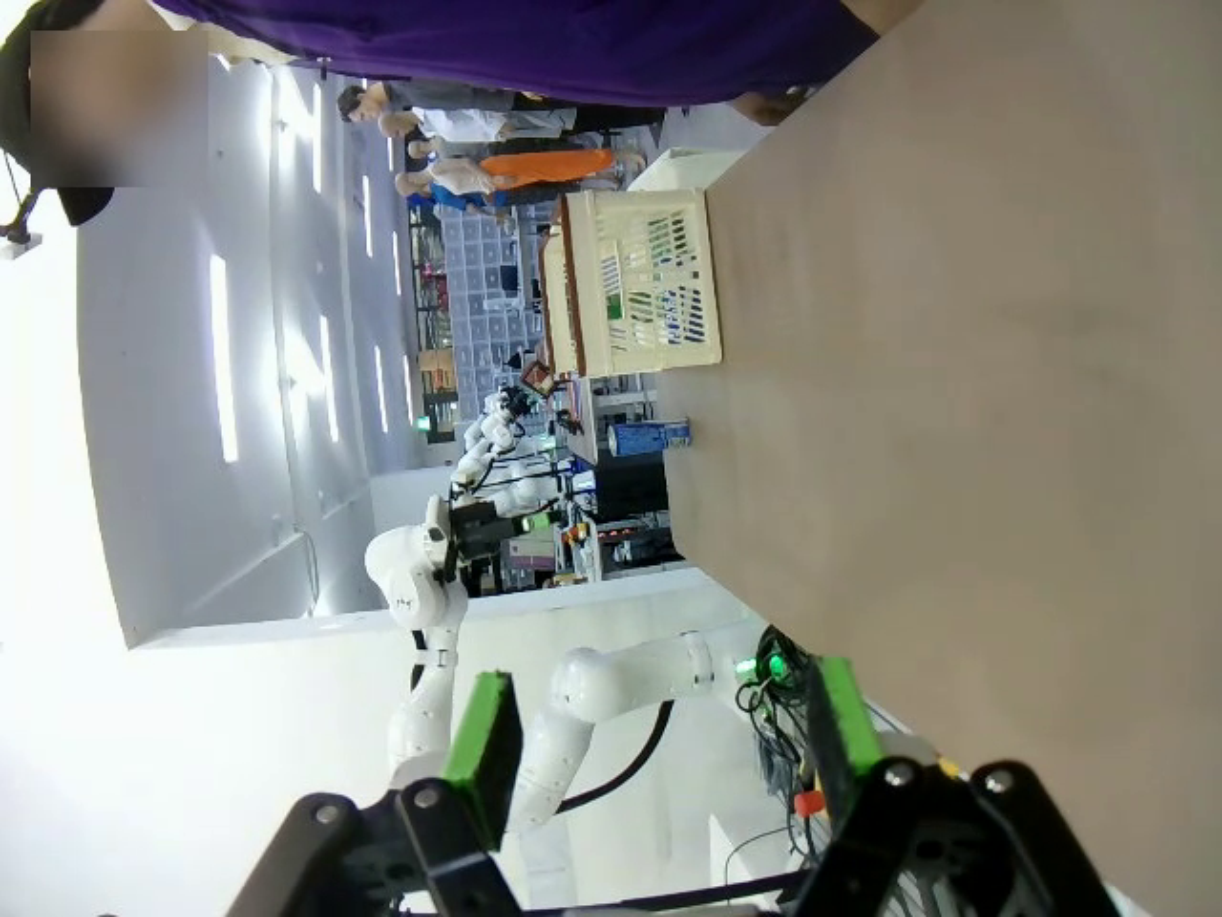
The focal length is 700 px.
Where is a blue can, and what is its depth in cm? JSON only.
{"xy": [659, 434], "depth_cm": 105.9}
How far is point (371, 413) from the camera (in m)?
5.387
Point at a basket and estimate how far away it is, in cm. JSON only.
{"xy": [638, 249], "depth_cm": 84.9}
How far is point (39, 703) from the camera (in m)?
1.737
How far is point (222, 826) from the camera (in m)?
1.875
